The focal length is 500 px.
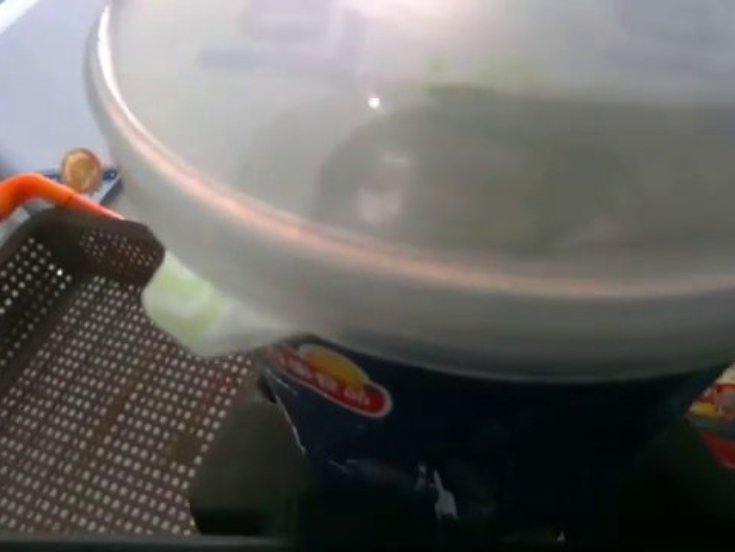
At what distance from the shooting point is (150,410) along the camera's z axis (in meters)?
0.47

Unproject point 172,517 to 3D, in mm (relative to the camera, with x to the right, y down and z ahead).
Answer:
(-159, 197, 418)

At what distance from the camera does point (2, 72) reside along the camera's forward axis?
1.27 metres

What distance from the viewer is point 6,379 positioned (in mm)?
519

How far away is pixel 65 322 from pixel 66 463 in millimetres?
154

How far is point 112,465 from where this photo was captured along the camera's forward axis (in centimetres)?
45.0

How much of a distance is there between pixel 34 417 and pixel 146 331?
0.12 meters

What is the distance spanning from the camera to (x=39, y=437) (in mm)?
479

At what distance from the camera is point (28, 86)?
52.41 inches

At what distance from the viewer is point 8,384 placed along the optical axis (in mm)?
516

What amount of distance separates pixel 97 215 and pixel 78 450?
0.750 feet

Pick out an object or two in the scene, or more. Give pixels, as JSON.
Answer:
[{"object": "can", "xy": [414, 414]}, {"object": "clear plastic lid", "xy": [490, 183]}]

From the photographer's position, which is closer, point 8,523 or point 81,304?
point 8,523

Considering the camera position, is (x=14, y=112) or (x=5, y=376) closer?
(x=5, y=376)

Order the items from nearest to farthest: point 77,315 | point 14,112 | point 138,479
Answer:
point 138,479 → point 77,315 → point 14,112

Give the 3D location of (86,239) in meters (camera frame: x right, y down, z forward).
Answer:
(-0.294, -0.038, 0.546)

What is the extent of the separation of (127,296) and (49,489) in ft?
0.64

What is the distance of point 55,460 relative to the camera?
46.2cm
